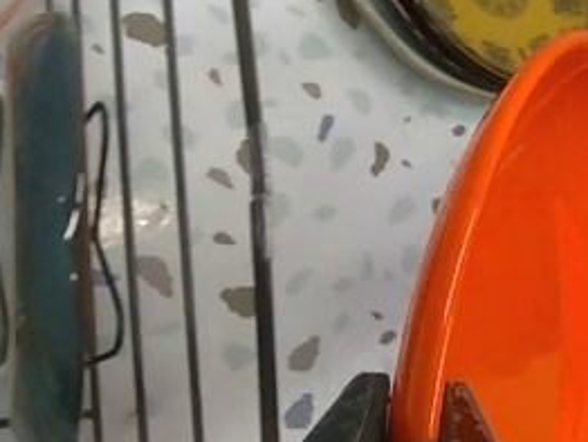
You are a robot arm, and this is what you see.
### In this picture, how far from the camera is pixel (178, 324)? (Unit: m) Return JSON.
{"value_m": 0.38}

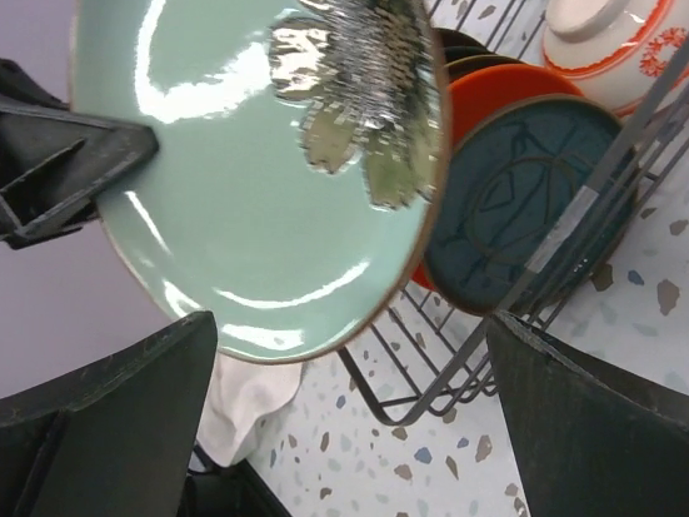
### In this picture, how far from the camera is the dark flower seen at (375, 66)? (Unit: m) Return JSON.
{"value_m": 0.16}

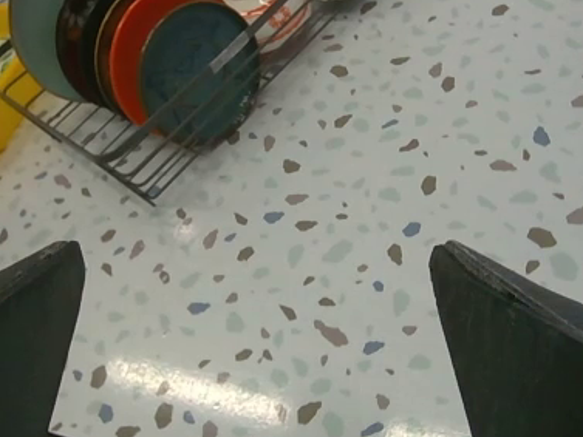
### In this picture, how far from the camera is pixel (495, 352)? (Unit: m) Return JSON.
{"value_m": 0.11}

